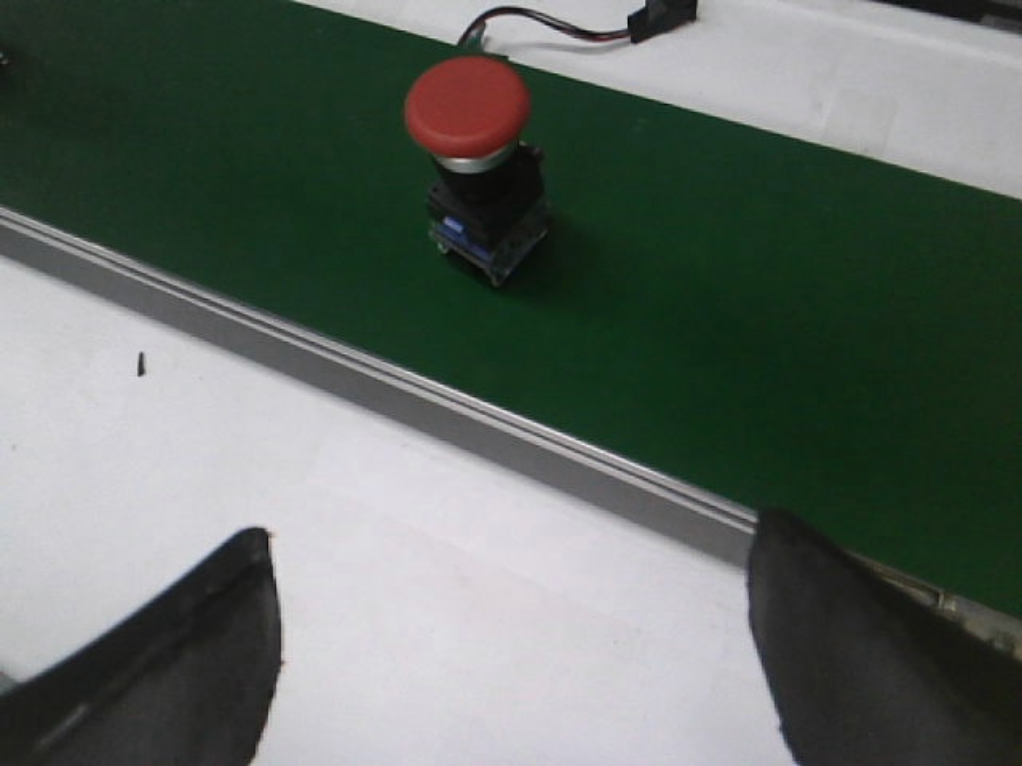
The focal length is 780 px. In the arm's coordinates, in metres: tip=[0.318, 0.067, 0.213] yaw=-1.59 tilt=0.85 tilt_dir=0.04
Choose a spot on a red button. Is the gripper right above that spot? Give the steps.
Red button: at (475, 168)
Where the gripper would land: (565, 701)
Error right in the image ≈ -0.016 m
Error up in the image ≈ 0.137 m
Image right, in the arm's axes = (cos(yaw), sin(yaw)) = (cos(-1.59), sin(-1.59)) = (-0.019, -1.000)
Image up, in the arm's axes = (-sin(yaw), cos(yaw)) = (1.000, -0.019)
Move = error right × image right + error up × image up = -0.016 × (-0.019, -1.000) + 0.137 × (1.000, -0.019) = (0.137, 0.013) m
New position = tip + move = (0.318, 0.067) + (0.137, 0.013) = (0.455, 0.080) m
Length of the move = √(0.137² + 0.013²) = 0.138 m
Lined up (within 0.02 m)? 0.138 ≥ 0.02, so no
